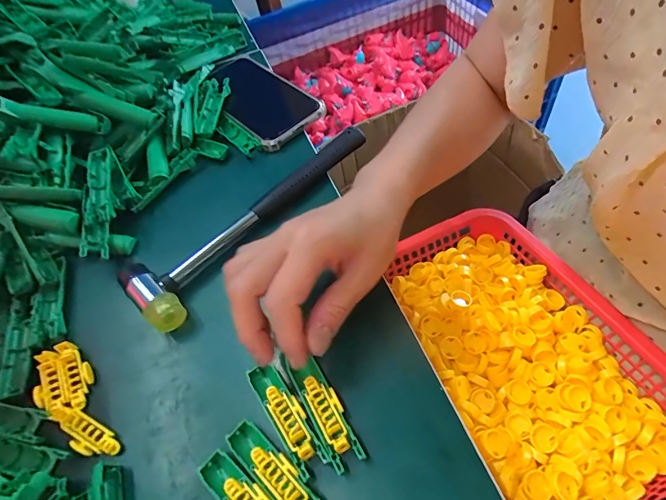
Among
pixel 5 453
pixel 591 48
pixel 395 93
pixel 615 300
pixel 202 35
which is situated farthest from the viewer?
pixel 395 93

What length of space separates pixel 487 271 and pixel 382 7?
3.848 feet

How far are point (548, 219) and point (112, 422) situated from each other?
15.95 inches

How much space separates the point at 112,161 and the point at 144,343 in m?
0.174

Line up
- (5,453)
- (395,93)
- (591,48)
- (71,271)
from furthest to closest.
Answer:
(395,93)
(71,271)
(5,453)
(591,48)

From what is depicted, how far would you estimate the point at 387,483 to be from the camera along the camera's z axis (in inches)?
9.09

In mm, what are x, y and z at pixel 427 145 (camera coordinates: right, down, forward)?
(73, -79, 297)

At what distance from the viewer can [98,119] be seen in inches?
15.23

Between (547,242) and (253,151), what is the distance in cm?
30.0

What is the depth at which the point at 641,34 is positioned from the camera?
0.192m

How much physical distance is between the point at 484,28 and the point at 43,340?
0.417 metres

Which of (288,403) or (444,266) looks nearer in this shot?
(288,403)

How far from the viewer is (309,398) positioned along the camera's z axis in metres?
0.255

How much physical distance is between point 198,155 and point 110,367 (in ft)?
0.663

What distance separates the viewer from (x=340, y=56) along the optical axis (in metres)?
1.276

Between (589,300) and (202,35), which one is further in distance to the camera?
(202,35)

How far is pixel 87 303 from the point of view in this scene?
1.111 ft

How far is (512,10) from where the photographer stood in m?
0.255

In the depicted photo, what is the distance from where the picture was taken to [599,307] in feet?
1.046

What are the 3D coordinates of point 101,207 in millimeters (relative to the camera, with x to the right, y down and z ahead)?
(-191, -36, 356)

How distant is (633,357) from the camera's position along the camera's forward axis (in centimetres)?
29.6

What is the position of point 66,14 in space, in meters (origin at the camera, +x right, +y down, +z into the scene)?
(-0.259, -0.231, 0.422)

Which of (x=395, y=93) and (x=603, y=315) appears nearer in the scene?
(x=603, y=315)
